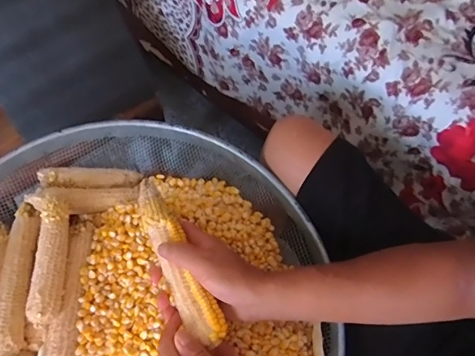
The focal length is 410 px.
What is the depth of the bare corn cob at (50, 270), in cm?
47.9
